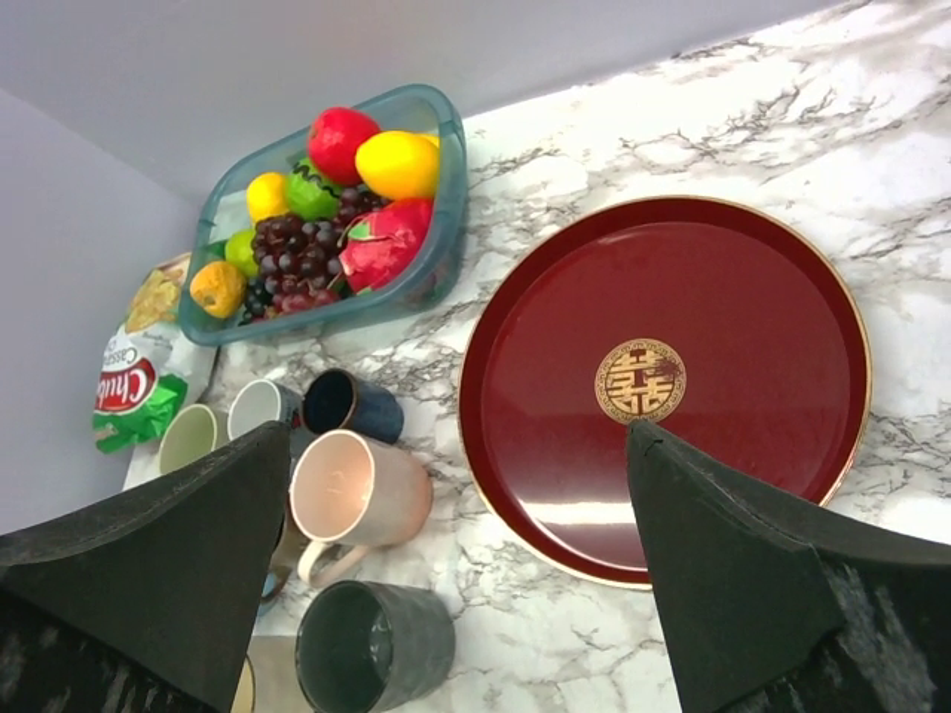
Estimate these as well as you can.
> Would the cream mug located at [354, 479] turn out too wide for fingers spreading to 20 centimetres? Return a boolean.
false
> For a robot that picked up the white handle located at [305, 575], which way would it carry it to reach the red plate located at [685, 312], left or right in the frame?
right
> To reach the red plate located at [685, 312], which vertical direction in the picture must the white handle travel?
up
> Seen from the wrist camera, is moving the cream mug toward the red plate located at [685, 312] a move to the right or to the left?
right
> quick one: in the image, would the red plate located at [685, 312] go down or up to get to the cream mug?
down
